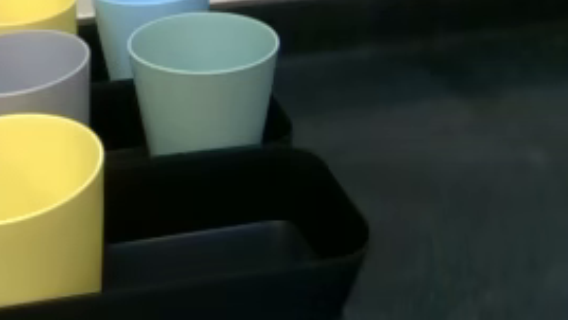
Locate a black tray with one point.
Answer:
(265, 257)

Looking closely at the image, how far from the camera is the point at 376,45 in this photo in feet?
1.831

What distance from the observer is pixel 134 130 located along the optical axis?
39.0 centimetres

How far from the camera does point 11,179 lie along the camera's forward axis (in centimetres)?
27.1

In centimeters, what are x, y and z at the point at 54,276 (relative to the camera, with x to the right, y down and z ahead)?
(-8.3, 4.2, 23.8)

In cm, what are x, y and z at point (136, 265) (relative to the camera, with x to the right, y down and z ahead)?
(-7.1, 5.1, 32.5)

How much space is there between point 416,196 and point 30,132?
216 millimetres

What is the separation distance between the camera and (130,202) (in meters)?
0.329

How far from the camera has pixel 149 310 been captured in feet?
0.859

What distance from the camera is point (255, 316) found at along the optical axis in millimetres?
284

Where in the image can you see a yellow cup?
[7,204]

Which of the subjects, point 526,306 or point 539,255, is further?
point 539,255

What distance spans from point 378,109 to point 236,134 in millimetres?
163

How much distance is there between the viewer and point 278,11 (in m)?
0.515

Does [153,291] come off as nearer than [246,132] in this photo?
Yes

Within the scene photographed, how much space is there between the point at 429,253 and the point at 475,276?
0.077 feet

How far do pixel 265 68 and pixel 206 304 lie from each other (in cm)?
11.9

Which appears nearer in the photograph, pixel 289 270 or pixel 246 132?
pixel 289 270

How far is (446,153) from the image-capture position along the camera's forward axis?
43.4 cm
